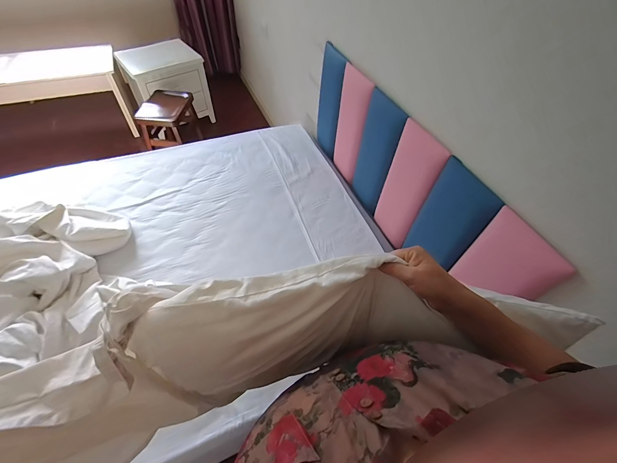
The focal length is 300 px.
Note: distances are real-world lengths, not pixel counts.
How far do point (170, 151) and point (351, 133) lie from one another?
914mm

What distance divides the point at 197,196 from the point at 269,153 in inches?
16.59

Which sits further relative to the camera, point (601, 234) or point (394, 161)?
point (394, 161)

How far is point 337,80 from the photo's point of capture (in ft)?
4.189

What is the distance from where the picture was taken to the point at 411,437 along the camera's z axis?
23.6 cm

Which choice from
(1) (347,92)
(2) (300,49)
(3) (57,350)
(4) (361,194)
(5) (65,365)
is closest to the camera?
(5) (65,365)

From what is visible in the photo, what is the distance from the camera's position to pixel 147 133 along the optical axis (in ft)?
6.104

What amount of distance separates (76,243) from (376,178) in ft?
3.805

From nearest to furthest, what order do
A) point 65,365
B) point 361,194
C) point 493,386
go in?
point 493,386, point 65,365, point 361,194

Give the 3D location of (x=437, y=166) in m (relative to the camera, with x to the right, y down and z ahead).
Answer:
(0.403, -0.205, 0.929)

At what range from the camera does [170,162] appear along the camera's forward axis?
145.3 centimetres

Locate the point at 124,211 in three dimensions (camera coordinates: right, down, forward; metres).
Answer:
(-0.763, -0.084, 1.230)

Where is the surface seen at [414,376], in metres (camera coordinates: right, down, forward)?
(0.112, 0.154, 0.314)

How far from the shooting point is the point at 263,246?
1216 millimetres

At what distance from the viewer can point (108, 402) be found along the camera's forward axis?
438 millimetres

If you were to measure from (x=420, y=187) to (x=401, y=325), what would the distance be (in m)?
0.670

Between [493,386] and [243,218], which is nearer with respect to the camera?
[493,386]

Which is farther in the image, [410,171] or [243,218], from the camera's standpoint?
[243,218]

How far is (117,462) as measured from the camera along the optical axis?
21.78 inches

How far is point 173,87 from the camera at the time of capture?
6.851ft

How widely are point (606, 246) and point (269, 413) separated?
620 millimetres

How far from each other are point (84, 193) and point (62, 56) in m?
1.413

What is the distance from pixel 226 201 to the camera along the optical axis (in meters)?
1.335
